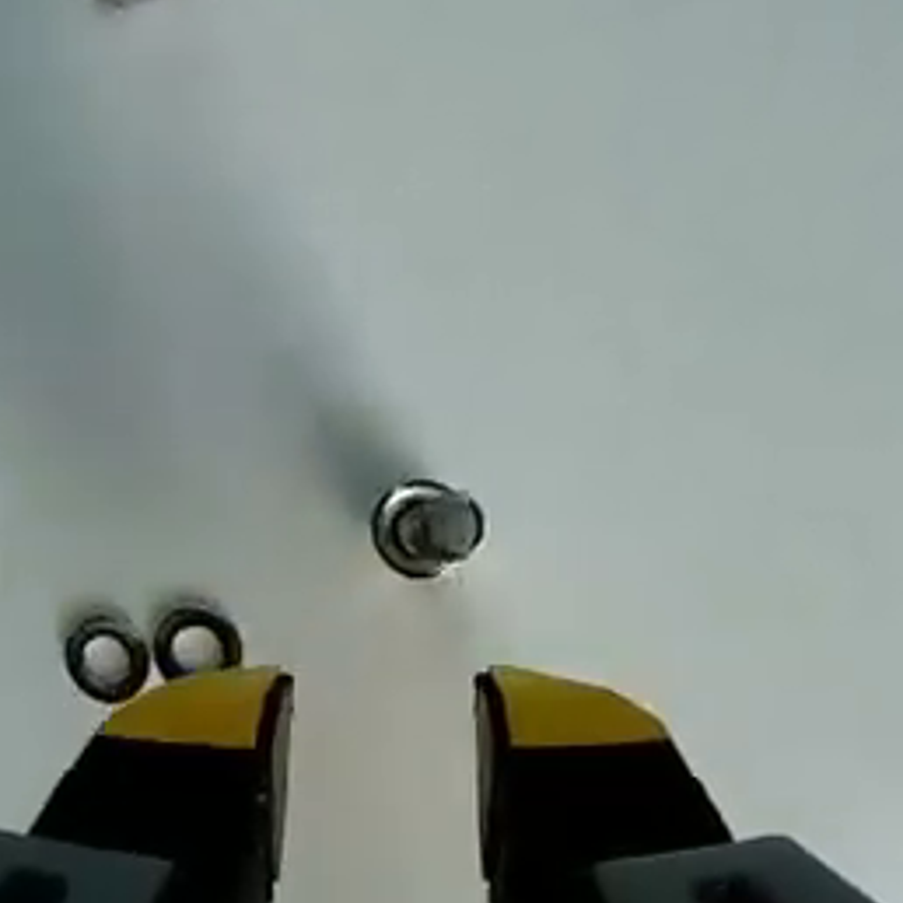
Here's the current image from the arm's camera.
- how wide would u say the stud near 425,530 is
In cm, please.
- 2.3 centimeters
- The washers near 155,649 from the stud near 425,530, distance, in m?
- 0.063 meters
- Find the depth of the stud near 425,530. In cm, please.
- 14.4 centimeters
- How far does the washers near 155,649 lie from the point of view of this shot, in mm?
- 143 millimeters
